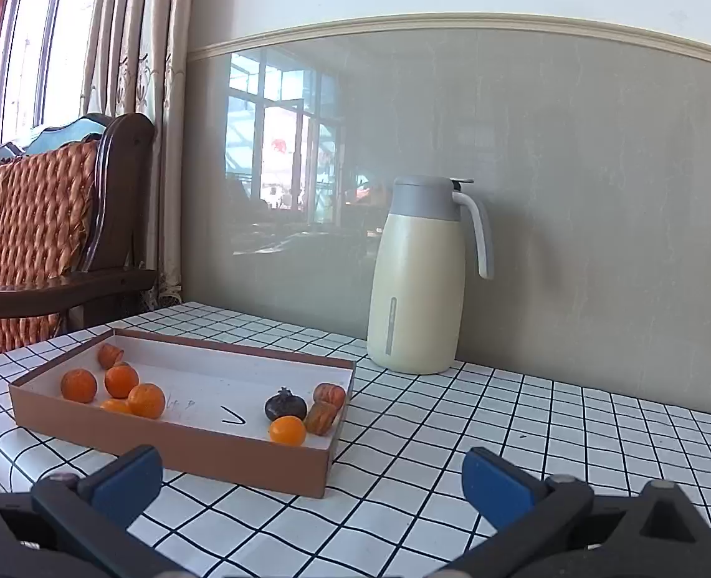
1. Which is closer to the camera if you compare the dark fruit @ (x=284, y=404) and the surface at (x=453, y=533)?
surface at (x=453, y=533)
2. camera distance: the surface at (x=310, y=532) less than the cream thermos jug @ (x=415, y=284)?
Yes
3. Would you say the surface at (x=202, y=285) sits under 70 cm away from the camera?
No
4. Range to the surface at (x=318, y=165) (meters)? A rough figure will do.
0.82
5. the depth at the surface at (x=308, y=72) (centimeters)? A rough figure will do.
81
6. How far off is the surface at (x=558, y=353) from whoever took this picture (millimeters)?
682
